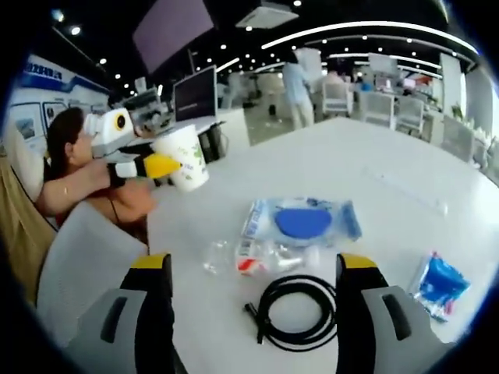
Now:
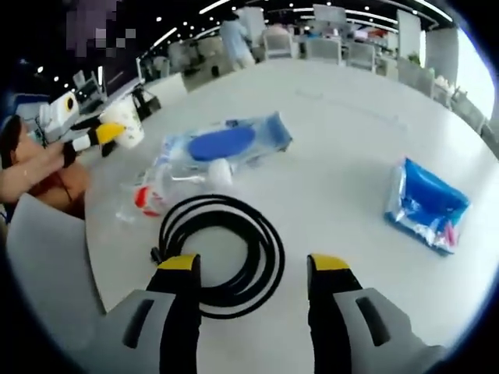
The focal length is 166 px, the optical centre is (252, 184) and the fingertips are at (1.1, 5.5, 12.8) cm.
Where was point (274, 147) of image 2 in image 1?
[347, 237]
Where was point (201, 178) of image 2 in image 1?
[299, 259]
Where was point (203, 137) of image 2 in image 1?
[288, 211]
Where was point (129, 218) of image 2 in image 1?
[215, 270]
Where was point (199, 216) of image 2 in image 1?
[292, 285]
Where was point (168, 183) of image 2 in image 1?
[274, 260]
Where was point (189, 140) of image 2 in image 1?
[275, 210]
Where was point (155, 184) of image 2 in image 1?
[263, 259]
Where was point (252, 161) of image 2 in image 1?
[330, 245]
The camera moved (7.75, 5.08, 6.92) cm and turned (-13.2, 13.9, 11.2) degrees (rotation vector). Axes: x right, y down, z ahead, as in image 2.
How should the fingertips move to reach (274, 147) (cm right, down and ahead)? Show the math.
In image 1: (347, 237)
Lens distortion: too large to triangulate
Depth ≈ 20.9 cm
Right of the camera = (x − centre x) × depth ÷ focal length = (274 − 252) × 20.9 ÷ 166 = 2.8 cm
Down from the camera = (y − centre y) × depth ÷ focal length = (147 − 184) × 20.9 ÷ 166 = -4.7 cm
Offset = (right, down, depth) − fingertips = (2.8, -4.7, 20.9) − (1.1, 5.5, 12.8) = (1.7, -10.2, 8.1) cm
Would the fingertips close on that exact spot? no
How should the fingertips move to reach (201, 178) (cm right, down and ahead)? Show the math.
In image 1: (299, 259)
Lens distortion: too large to triangulate
Depth ≈ 16.8 cm
Right of the camera ≈ -5.3 cm
Down from the camera ≈ -0.7 cm
Offset = (right, down, depth) − fingertips = (-5.3, -0.7, 16.8) − (1.1, 5.5, 12.8) = (-6.4, -6.2, 4.0) cm
Would the fingertips close on that exact spot? no
